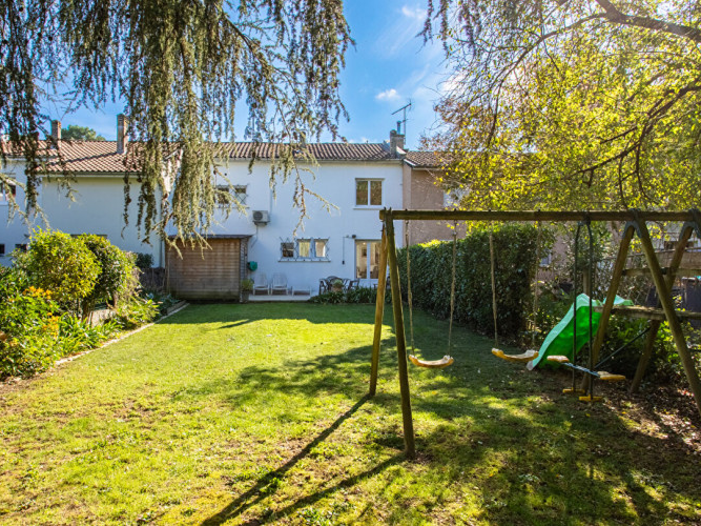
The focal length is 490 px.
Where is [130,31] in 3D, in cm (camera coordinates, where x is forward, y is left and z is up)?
(346, 162, 170)

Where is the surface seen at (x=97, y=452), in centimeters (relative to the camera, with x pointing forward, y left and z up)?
(355, 193, -144)

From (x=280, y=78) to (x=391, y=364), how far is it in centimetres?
433

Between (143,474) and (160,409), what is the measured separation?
1527 millimetres

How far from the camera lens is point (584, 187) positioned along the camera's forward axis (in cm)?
912

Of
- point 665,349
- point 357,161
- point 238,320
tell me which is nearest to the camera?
point 665,349

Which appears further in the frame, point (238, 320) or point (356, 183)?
point (356, 183)

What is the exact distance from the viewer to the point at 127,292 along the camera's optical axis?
1097 cm

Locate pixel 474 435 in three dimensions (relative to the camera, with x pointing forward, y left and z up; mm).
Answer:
(4260, -1025, -1449)

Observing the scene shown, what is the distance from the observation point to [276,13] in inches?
149

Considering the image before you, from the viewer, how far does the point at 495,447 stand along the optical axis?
13.1ft

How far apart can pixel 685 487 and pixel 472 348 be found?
16.5 feet

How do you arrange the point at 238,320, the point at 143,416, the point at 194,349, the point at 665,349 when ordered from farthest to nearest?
the point at 238,320 > the point at 194,349 > the point at 665,349 > the point at 143,416

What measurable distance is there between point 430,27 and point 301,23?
1.06m

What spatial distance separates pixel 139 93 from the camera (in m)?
3.58

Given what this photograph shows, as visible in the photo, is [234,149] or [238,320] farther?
[238,320]

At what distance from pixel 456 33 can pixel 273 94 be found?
1829 millimetres

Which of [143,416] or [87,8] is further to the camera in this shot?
[143,416]

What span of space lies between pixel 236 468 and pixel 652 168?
8739mm

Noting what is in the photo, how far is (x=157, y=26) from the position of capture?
3363mm

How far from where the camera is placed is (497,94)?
22.7ft

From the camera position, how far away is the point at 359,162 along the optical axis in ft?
68.4

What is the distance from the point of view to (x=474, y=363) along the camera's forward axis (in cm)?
725
